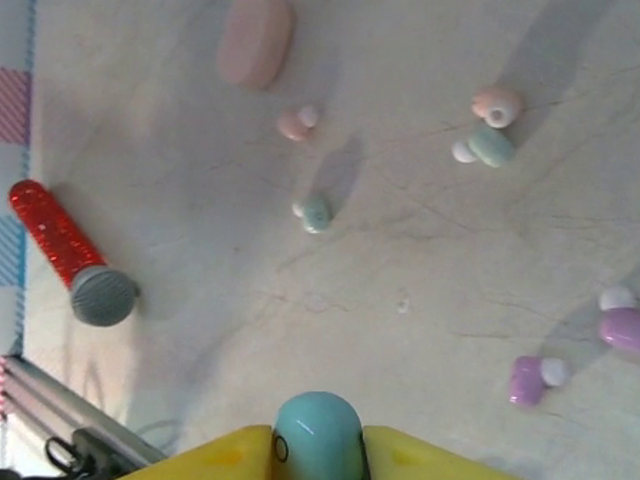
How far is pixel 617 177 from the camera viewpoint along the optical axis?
0.731 feet

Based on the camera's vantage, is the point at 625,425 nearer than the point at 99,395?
Yes

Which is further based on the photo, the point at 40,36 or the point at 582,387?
the point at 40,36

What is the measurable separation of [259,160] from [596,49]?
20.6cm

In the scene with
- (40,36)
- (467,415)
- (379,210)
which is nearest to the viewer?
(467,415)

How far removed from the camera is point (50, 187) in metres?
0.59

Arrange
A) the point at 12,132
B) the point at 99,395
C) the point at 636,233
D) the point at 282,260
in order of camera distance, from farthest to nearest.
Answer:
the point at 12,132
the point at 99,395
the point at 282,260
the point at 636,233

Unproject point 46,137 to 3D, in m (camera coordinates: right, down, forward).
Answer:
(-0.293, -0.109, 0.594)

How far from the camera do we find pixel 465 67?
267 mm

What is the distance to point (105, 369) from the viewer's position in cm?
50.9

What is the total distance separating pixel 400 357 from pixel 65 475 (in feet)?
1.32

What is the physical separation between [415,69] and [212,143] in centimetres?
16.9

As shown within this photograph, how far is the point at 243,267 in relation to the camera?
37.7 cm

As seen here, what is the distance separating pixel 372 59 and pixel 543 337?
167 millimetres

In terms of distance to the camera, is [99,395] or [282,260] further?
[99,395]

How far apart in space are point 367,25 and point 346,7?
0.02 m

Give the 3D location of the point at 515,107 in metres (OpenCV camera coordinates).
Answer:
(0.083, -0.056, 0.239)

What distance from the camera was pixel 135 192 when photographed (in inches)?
18.56

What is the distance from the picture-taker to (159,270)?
44.6 centimetres

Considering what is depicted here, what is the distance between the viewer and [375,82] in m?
0.30

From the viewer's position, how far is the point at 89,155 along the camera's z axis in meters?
0.53

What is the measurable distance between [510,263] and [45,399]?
542 mm

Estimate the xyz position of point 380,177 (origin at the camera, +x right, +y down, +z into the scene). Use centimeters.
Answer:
(3.2, -3.3, 30.1)
